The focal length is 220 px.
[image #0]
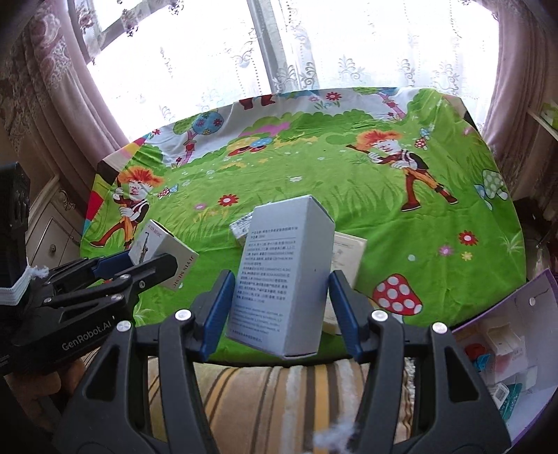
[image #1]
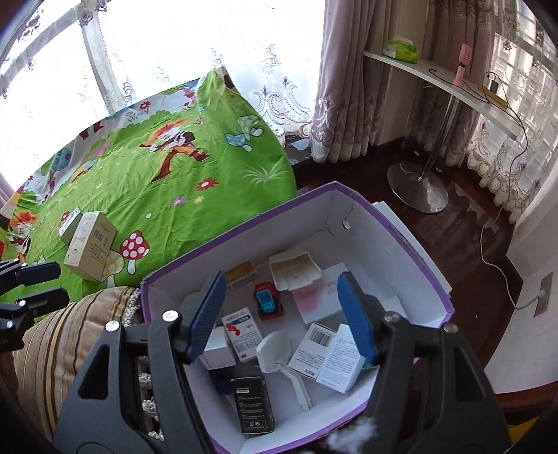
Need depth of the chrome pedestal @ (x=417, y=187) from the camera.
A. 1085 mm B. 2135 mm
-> A.
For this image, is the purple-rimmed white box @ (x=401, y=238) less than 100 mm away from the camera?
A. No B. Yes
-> A.
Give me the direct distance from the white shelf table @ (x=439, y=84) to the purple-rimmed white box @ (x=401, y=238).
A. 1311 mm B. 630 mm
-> B.
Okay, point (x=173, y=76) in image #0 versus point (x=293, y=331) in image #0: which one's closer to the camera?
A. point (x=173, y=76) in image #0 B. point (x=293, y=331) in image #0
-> B.
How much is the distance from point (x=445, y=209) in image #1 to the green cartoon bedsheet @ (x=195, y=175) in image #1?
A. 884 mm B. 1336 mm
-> B.
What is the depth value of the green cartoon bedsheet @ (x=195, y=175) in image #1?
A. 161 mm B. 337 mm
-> B.
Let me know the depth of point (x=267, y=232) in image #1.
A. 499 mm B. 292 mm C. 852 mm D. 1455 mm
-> B.
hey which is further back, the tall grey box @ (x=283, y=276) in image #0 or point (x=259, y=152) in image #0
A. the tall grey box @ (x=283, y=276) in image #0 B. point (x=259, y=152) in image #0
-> B.
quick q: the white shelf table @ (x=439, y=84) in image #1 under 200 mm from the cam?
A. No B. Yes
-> A.
